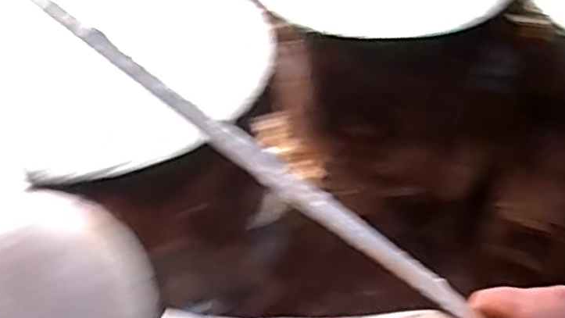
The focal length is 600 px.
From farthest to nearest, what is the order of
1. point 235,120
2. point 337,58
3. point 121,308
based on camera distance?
point 337,58
point 235,120
point 121,308

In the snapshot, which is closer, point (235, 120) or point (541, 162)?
point (235, 120)

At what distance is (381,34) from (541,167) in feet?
1.245

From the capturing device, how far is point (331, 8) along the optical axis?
857mm

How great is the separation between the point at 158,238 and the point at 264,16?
0.334 metres

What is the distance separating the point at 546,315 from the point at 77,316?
418 mm

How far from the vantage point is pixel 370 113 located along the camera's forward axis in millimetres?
952

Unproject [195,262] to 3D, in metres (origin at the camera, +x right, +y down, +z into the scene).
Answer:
(-0.115, 0.142, 0.844)

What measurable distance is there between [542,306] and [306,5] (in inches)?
25.65

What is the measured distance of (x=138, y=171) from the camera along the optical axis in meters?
0.701

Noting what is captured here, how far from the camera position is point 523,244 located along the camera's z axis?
110.5cm

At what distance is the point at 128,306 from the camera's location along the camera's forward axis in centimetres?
56.2

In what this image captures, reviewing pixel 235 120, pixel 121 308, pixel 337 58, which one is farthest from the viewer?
pixel 337 58

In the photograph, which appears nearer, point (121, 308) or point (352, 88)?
point (121, 308)

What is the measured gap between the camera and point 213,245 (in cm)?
84.2

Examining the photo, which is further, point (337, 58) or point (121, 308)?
point (337, 58)

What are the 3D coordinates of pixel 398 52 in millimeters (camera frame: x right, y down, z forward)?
(179, -163, 908)

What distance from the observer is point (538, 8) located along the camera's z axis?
2.613ft

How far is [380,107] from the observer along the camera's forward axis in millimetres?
942

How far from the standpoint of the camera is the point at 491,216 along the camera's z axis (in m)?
1.102

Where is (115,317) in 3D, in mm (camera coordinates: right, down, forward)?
(-146, 142, 558)

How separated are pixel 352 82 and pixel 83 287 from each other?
1.710 feet

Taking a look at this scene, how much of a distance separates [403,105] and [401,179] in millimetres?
149
